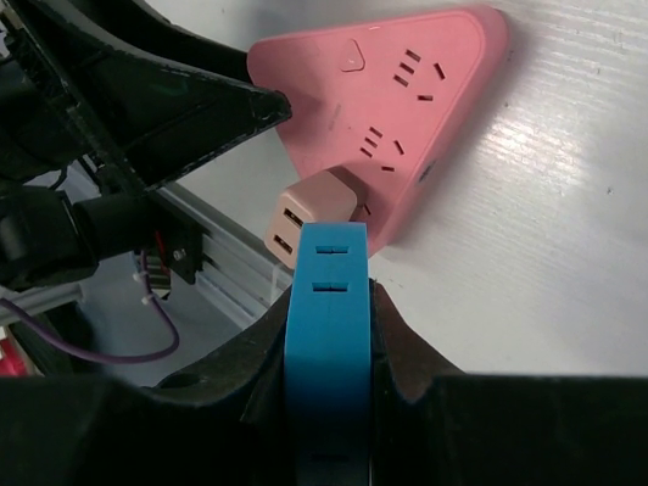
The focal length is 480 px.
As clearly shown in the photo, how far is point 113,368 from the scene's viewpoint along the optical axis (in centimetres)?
80.4

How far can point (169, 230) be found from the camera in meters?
0.484

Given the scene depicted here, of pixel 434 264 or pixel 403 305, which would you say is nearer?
pixel 434 264

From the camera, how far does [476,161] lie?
9.36 inches

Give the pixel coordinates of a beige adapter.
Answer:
(309, 216)

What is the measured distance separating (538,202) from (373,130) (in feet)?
0.289

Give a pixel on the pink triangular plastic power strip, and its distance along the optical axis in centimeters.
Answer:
[383,76], 22.3 centimeters

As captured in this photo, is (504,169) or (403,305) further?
(403,305)

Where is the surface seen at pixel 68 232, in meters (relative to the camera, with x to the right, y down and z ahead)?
(-0.227, -0.010, 0.439)

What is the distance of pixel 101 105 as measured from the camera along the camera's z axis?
0.220 metres

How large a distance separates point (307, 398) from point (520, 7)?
0.651 ft

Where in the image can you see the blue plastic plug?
(331, 356)

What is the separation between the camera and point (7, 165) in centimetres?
26.2

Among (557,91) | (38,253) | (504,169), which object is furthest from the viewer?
(38,253)

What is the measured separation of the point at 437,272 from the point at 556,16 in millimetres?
145

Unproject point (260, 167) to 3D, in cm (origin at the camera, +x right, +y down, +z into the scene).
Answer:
(-4.8, -5.8, 36.8)

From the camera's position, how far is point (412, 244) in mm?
285

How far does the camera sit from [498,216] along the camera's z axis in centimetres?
23.8

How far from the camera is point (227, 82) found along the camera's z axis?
227mm

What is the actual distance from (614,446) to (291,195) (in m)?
0.205
